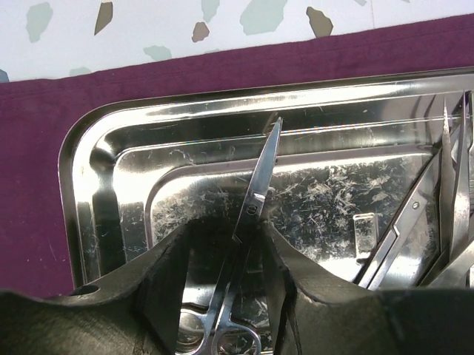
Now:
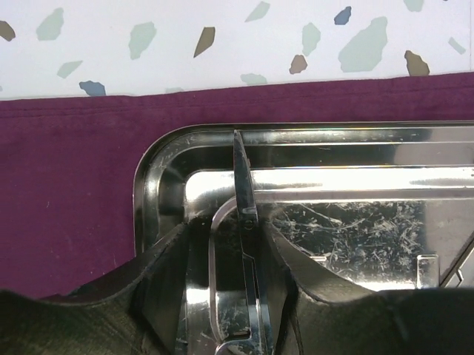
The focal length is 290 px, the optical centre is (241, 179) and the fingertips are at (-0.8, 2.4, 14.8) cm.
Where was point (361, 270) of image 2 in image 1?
[299, 235]
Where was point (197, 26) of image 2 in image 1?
[94, 3]
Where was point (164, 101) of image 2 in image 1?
[84, 82]
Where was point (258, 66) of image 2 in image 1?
[160, 38]
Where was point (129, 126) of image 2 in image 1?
[51, 110]
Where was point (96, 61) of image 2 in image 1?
out of view
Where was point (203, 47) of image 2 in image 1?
[102, 24]
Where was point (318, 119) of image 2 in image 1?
[238, 86]
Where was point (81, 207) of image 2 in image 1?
[10, 196]
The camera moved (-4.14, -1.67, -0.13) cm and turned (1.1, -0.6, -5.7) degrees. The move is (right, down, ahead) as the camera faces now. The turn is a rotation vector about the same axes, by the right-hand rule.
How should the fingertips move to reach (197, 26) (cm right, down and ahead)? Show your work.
In image 1: (94, 3)
Lens distortion: small
With the camera's turn undone = (94, 3) rotated by (-1.1, 0.6, 5.7) degrees = (117, -2)
Disparity in x = 117 - 197 = -80 px
Pixels from centre = 117 - 241 = -124 px
Depth = (focal length * move right - pixels from centre * move ahead) / disparity = (290 * (-4.14) - (-124) * (-0.13)) / (-80) = (-1200.6 - 16.12) / (-80) = -1216.72 / (-80) = 15.2 cm
Right of the camera ~ -2.4 cm
Down from the camera ~ -8.2 cm
Offset = (right, down, depth) - fingertips = (-2.4, -8.2, 15.2) - (-0.8, 2.4, 14.8) = (-1.6, -10.6, 0.4) cm
Would closing now pinch that exact spot? no
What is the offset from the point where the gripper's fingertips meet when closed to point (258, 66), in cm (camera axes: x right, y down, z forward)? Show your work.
In image 1: (160, 38)
Lens distortion: small
With the camera's turn undone = (160, 38) rotated by (-1.1, 0.6, 5.7) degrees = (178, 38)
Disparity in x = 178 - 258 = -80 px
Pixels from centre = 178 - 241 = -63 px
Depth = (focal length * move right - pixels from centre * move ahead) / disparity = (290 * (-4.14) - (-63) * (-0.13)) / (-80) = (-1200.6 - 8.19) / (-80) = -1208.79 / (-80) = 15.1 cm
Right of the camera = (x - centre x) * depth / focal length = (258 - 241) * 15.1 / 290 = 0.9 cm
Down from the camera = (y - centre y) * depth / focal length = (66 - 179) * 15.1 / 290 = -5.9 cm
Offset = (right, down, depth) - fingertips = (0.9, -5.9, 15.1) - (-0.8, 2.4, 14.8) = (1.7, -8.3, 0.3) cm
Would closing now pinch that exact spot? no
